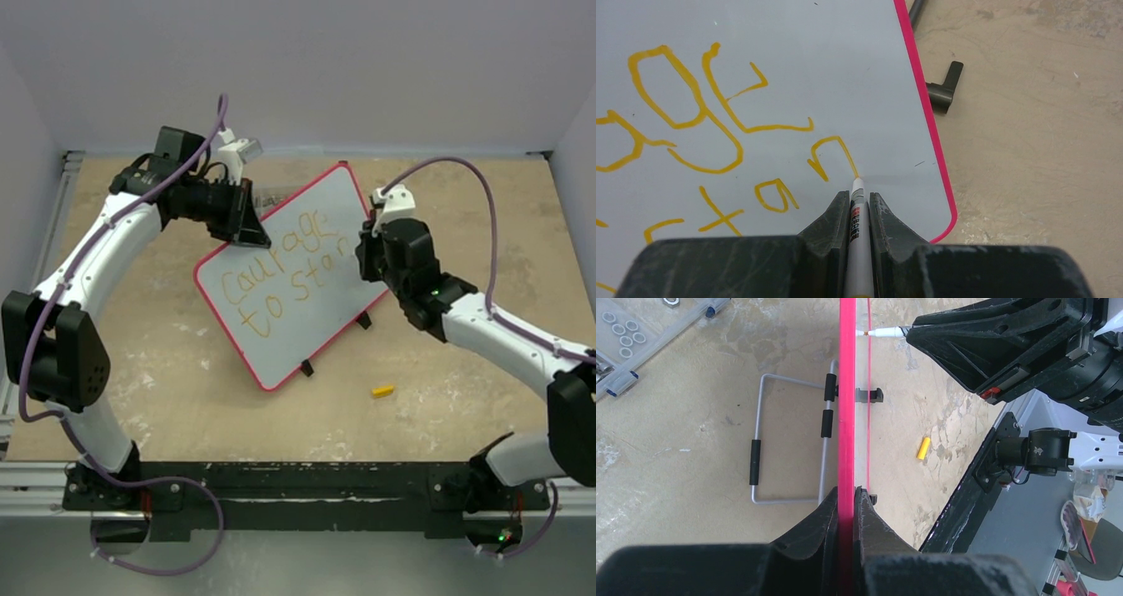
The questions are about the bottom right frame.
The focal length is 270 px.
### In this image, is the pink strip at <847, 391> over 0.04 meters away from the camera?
Yes.

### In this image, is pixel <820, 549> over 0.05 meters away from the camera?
Yes.

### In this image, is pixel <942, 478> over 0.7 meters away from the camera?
No.

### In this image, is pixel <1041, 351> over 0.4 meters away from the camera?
No.

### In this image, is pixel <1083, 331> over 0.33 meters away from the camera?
No.

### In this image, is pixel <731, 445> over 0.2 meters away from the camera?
Yes.

